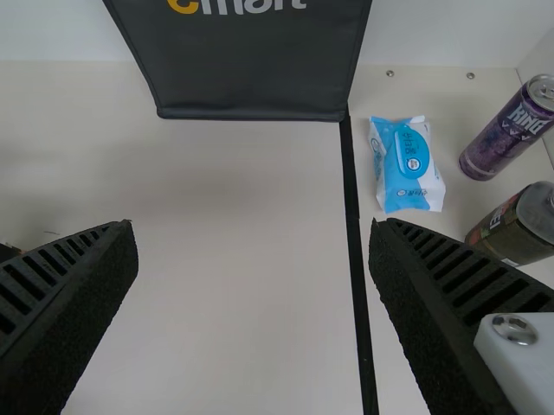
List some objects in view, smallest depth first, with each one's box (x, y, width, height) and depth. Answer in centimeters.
1. purple beverage can: [459, 74, 95, 107], 37.4 cm
2. blue wet wipes pack: [369, 116, 77, 98], 44.0 cm
3. black emart bag: [104, 0, 267, 121], 44.0 cm

